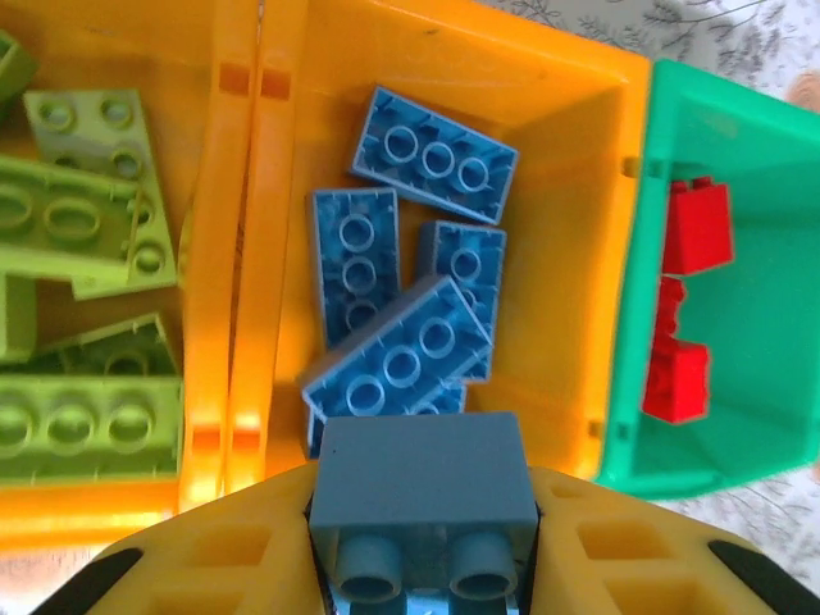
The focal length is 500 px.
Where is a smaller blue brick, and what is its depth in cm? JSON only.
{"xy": [426, 340], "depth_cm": 17.7}
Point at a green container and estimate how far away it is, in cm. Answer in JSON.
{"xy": [752, 308], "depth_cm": 23.8}
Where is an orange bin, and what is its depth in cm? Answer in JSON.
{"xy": [561, 96], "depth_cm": 17.1}
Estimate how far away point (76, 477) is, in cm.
15.0
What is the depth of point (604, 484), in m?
0.171
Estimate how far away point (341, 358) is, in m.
0.165
